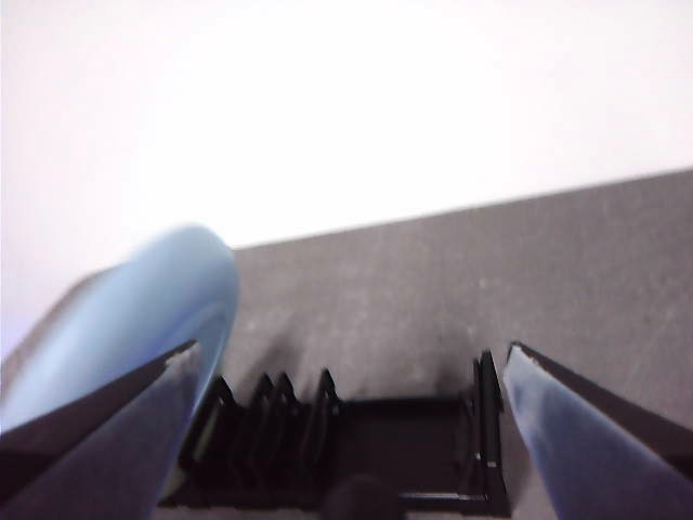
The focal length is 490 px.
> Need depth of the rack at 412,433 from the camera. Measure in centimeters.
Roughly 50.9 cm.
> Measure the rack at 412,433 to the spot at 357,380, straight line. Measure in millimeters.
Roughly 108 mm.
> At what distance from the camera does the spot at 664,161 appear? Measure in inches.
Roughly 28.8 in.
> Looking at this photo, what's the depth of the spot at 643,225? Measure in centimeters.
Roughly 65.6 cm.
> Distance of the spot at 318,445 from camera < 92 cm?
Yes.
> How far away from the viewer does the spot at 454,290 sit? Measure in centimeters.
Roughly 67.0 cm.
